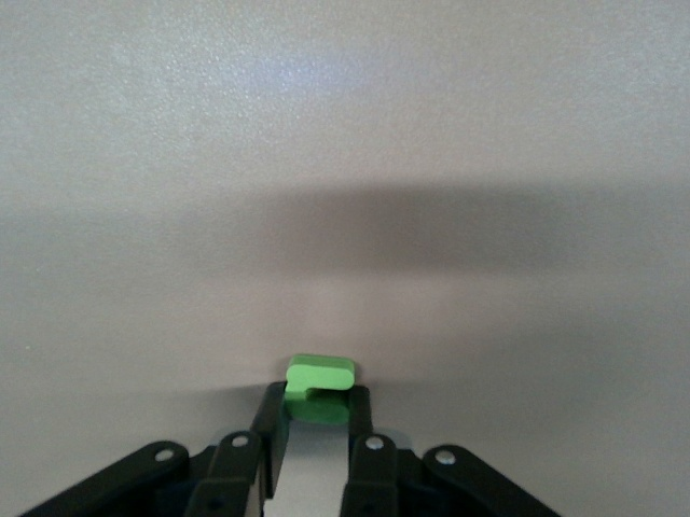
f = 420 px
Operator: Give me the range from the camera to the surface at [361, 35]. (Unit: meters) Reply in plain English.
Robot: Roughly 0.129m from the viewpoint.
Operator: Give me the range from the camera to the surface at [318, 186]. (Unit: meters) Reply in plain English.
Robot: Roughly 0.140m from the viewpoint.
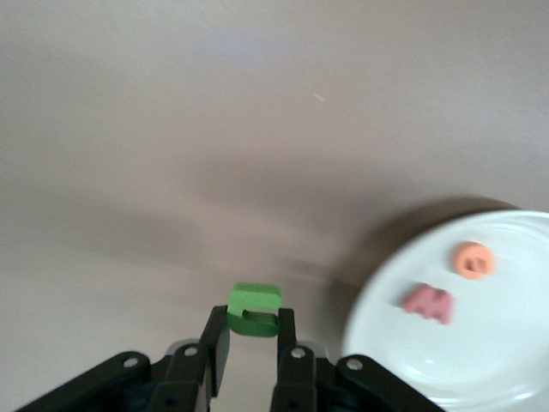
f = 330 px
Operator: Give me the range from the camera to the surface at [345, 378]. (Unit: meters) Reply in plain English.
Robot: Roughly 0.104m from the viewpoint.
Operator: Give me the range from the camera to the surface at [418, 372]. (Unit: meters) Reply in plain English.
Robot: Roughly 0.264m from the viewpoint.
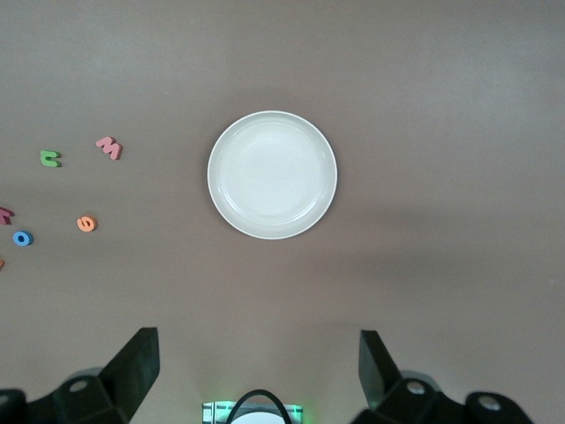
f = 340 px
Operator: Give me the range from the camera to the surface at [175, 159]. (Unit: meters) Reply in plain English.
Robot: Roughly 0.536m from the viewpoint.
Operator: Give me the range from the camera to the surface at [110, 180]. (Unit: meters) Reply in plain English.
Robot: Roughly 0.541m from the viewpoint.
